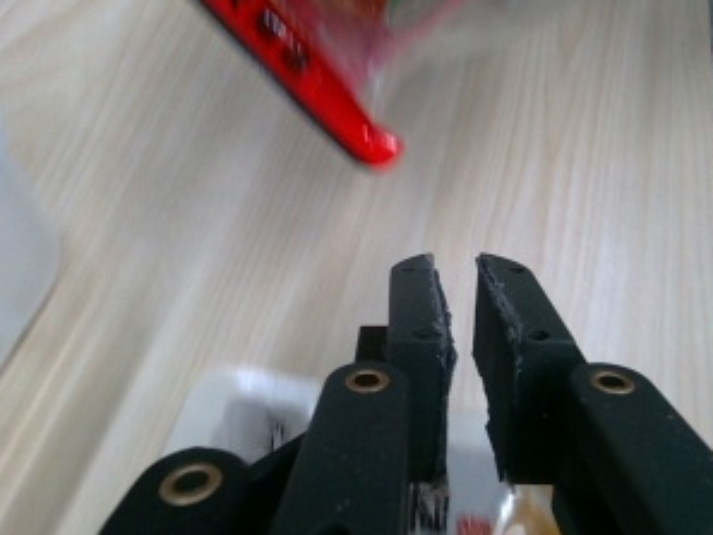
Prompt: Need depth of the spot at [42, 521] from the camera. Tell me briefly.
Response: The depth of the spot at [42, 521] is 12.9 centimetres.

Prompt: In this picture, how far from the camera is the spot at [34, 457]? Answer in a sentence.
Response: From where the picture was taken, the spot at [34, 457] is about 13.5 centimetres away.

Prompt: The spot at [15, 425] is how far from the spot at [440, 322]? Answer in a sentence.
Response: The segment joining the spot at [440, 322] and the spot at [15, 425] has a length of 11.6 centimetres.

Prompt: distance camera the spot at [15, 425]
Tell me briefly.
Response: The depth of the spot at [15, 425] is 13.8 centimetres.

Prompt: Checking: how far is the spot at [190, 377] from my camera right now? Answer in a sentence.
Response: The spot at [190, 377] appears at a camera distance of 14.5 centimetres.

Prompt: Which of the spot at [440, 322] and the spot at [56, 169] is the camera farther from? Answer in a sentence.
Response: Of the spot at [440, 322] and the spot at [56, 169], the one with the larger depth is the spot at [56, 169].

